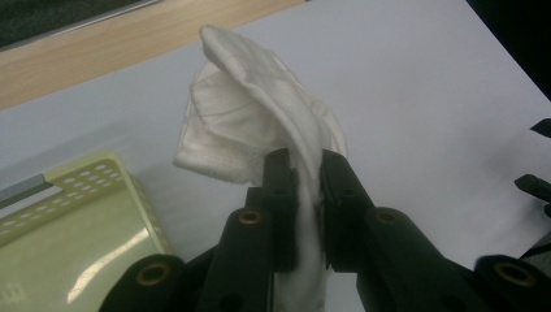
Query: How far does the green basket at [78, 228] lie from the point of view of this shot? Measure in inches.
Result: around 12.8 in
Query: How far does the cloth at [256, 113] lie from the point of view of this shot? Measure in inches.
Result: around 4.7 in
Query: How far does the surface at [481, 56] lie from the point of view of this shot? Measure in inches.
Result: around 19.0 in
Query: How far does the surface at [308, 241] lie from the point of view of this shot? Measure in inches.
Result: around 3.5 in
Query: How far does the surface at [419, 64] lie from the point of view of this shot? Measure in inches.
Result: around 18.1 in
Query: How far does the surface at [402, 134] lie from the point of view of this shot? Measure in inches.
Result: around 16.6 in
